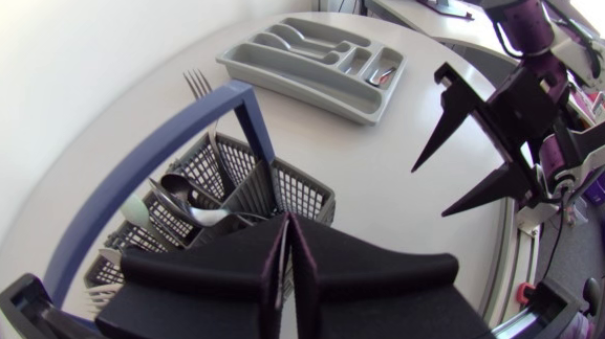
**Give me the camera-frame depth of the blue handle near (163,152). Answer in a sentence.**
The estimated depth of the blue handle near (163,152) from the camera is 0.10 meters.

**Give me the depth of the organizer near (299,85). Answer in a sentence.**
The estimated depth of the organizer near (299,85) from the camera is 0.39 meters.

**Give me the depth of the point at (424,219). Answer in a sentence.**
The estimated depth of the point at (424,219) from the camera is 0.30 meters.

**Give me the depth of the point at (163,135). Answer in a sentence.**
The estimated depth of the point at (163,135) from the camera is 0.11 meters.

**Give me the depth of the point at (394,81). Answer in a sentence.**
The estimated depth of the point at (394,81) from the camera is 0.43 meters.

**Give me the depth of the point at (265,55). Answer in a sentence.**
The estimated depth of the point at (265,55) from the camera is 0.48 meters.

